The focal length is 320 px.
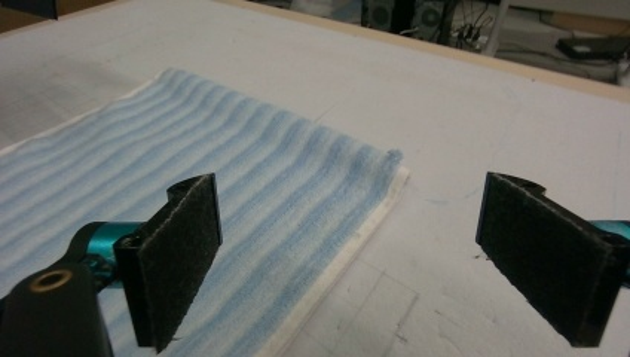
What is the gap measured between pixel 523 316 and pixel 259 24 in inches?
16.98

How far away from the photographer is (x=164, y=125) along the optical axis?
0.894 ft

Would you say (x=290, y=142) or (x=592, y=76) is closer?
(x=290, y=142)

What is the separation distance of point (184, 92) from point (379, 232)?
0.765 feet

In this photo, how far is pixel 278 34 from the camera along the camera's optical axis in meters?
0.406

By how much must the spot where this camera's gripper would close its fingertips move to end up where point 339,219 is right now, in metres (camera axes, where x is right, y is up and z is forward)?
(0.006, -0.019, 0.084)

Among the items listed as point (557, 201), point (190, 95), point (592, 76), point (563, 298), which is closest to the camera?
point (563, 298)

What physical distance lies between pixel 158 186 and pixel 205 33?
0.925 feet

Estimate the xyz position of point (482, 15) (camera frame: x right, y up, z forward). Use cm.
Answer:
(101.8, 98.7, 194.9)

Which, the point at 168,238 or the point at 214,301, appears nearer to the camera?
the point at 168,238

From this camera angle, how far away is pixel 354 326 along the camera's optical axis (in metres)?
0.152

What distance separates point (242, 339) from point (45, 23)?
571 millimetres

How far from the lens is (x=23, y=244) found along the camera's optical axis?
0.189 meters

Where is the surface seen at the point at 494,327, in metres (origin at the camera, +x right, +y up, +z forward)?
(0.083, -0.070, 0.149)

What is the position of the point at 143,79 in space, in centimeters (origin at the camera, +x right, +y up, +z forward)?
(-17.9, 10.3, 33.5)

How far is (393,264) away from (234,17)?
427 mm

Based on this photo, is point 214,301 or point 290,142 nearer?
point 214,301

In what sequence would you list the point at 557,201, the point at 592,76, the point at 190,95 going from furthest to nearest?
the point at 592,76
the point at 190,95
the point at 557,201

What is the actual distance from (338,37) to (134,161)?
27.6 cm

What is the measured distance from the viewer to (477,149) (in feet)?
0.785

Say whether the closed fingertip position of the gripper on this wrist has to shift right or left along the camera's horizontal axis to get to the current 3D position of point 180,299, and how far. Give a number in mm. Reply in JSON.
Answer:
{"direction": "left", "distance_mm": 40}

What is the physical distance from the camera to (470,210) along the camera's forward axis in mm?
199

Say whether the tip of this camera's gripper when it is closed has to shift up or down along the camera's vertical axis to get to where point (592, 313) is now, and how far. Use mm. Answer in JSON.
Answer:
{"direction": "down", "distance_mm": 20}

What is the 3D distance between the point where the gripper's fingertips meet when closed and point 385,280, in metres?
0.078

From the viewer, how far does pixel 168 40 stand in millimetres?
405

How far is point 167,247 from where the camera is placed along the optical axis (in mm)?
72

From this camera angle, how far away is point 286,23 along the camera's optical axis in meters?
0.436
